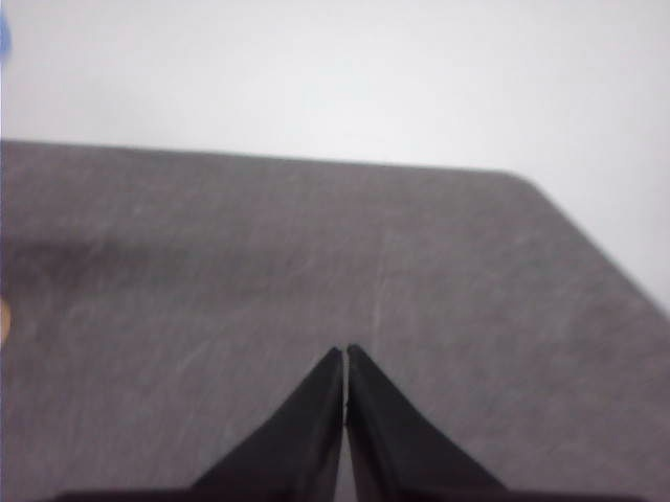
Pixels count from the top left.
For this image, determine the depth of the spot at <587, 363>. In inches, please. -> Around 16.0 inches
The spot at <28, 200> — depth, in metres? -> Around 0.540 metres
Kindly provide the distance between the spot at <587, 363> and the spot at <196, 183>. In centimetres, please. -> Around 49.4 centimetres
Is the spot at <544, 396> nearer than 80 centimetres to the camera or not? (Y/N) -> Y
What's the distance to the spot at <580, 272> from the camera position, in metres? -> Around 0.534 metres
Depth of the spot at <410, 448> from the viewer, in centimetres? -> Around 7.7 centimetres
